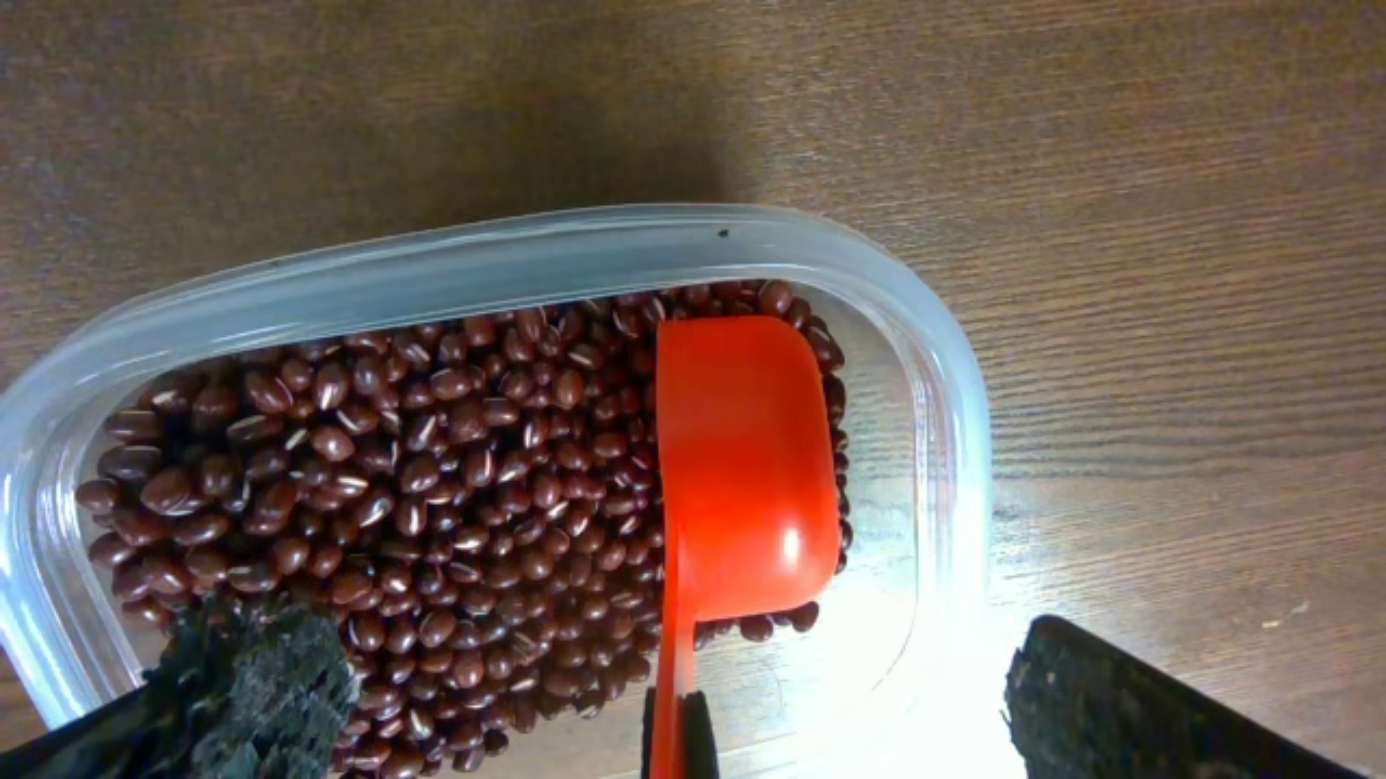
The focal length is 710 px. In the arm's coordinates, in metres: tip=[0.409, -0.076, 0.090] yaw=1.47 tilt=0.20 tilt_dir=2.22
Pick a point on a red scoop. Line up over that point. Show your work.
Red scoop: at (746, 477)
Going straight down, the gripper lands at: (650, 484)
Gap right in the image ~ 0.015 m
Gap up in the image ~ 0.011 m
Image right, in the arm's axes = (cos(yaw), sin(yaw)) = (cos(1.47), sin(1.47)) = (0.101, 0.995)
Image up, in the arm's axes = (-sin(yaw), cos(yaw)) = (-0.995, 0.101)
Move = gap right * image right + gap up * image up = 0.015 * (0.101, 0.995) + 0.011 * (-0.995, 0.101) = (-0.009, 0.016) m
Goal = tip + move = (0.409, -0.076) + (-0.009, 0.016) = (0.400, -0.060) m
Distance to move = sqrt((-0.009)**2 + 0.016**2) = 0.018 m
Lined up to begin with (within 0.02 m)? 0.018 < 0.02, so yes
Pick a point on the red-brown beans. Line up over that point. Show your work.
Red-brown beans: at (434, 520)
Going straight down, the gripper lands at: (650, 484)
Gap right in the image ~ -0.042 m
Gap up in the image ~ -0.002 m
Image right, in the arm's axes = (cos(yaw), sin(yaw)) = (cos(1.47), sin(1.47)) = (0.101, 0.995)
Image up, in the arm's axes = (-sin(yaw), cos(yaw)) = (-0.995, 0.101)
Move = gap right * image right + gap up * image up = -0.042 * (0.101, 0.995) + (-0.002) * (-0.995, 0.101) = (-0.002, -0.042) m
Goal = tip + move = (0.409, -0.076) + (-0.002, -0.042) = (0.407, -0.118) m
Distance to move = sqrt((-0.002)**2 + (-0.042)**2) = 0.042 m
Lined up to begin with (within 0.02 m)? 0.042 >= 0.02, so no
